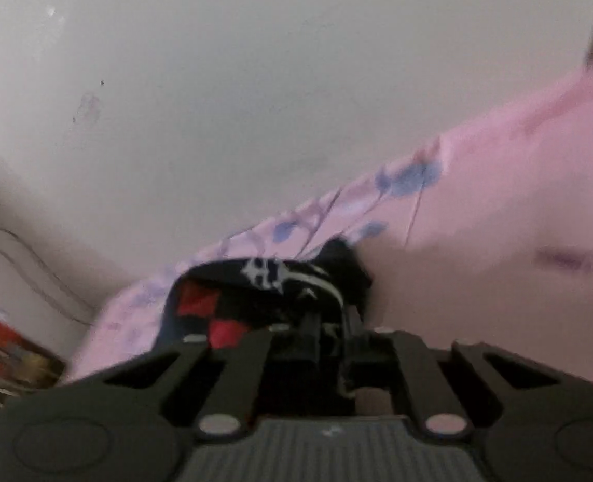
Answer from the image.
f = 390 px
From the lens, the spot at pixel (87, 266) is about 59.1 cm away.
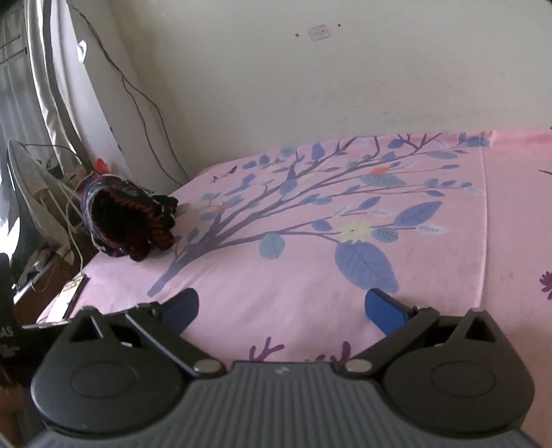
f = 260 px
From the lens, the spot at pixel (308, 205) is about 33.0 cm away.
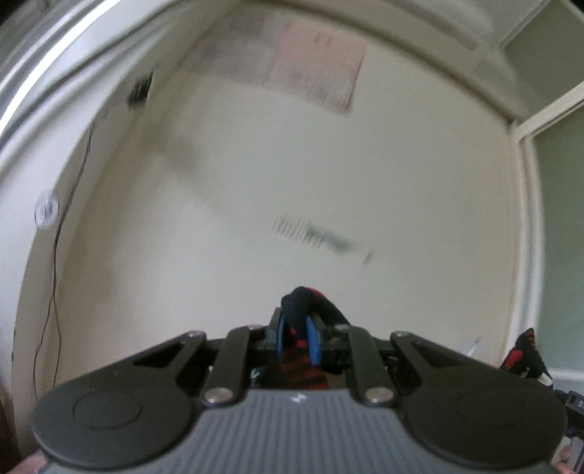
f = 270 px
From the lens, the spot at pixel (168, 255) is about 56.2 cm away.
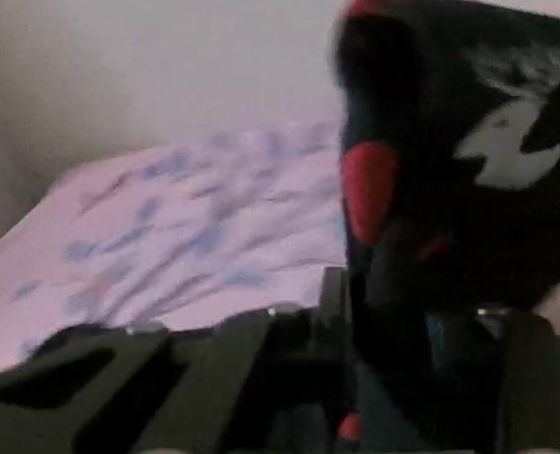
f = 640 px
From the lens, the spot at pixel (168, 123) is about 75.2 cm away.
